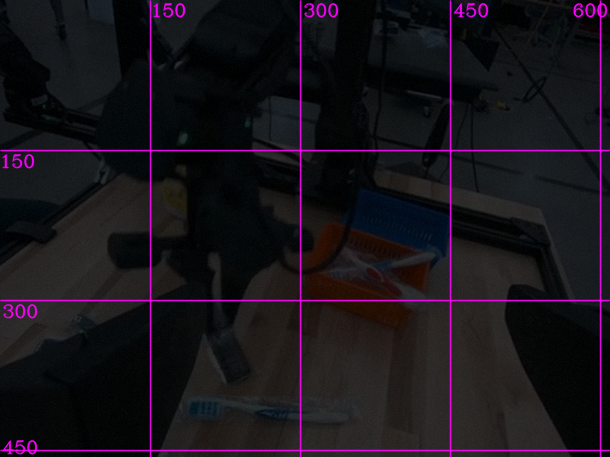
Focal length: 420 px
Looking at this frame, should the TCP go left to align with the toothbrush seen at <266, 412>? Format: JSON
{"answer": true}
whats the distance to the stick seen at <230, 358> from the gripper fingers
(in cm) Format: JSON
{"answer_cm": 37.9}
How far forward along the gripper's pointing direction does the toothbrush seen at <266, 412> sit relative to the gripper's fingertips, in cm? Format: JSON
{"answer_cm": 22.6}
